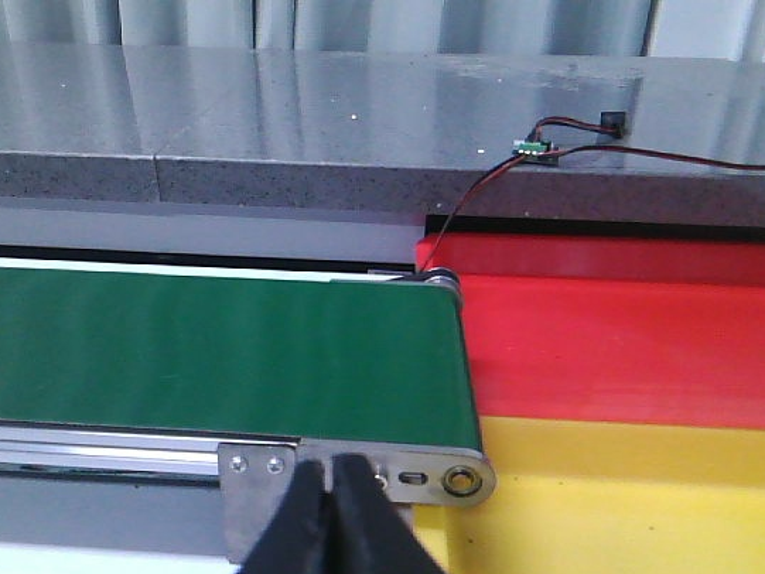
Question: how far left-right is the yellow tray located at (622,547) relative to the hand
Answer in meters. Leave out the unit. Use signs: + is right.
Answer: +0.134

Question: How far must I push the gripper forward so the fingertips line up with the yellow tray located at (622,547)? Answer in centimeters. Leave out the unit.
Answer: 17.1

